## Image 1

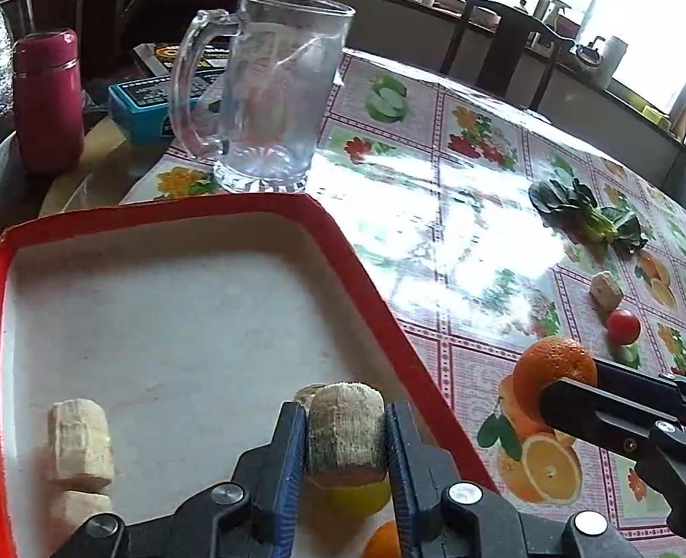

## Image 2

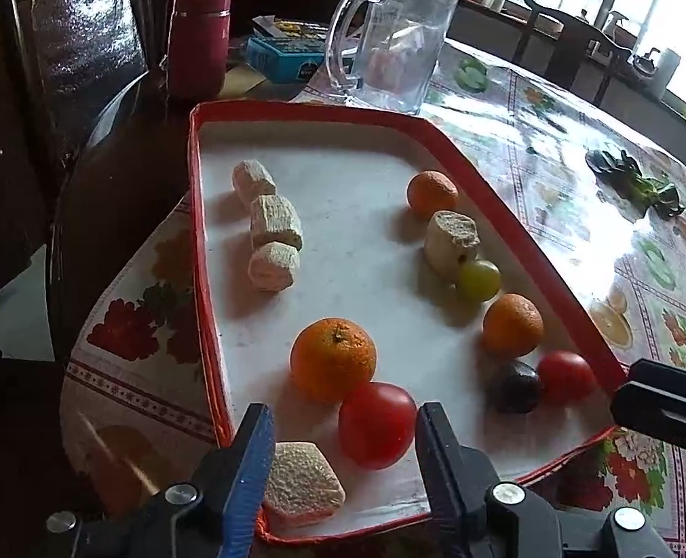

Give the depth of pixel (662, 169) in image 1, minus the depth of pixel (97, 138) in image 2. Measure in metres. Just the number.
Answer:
1.137
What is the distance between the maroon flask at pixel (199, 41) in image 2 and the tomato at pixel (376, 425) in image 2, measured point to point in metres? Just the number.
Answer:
0.431
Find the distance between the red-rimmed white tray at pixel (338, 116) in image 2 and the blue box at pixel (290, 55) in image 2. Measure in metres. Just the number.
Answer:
0.144
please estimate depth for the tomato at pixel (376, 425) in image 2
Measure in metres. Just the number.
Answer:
0.146
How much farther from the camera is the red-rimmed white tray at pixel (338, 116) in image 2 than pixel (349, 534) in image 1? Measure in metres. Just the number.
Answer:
0.178
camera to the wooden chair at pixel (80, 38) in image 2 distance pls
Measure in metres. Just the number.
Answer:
0.457
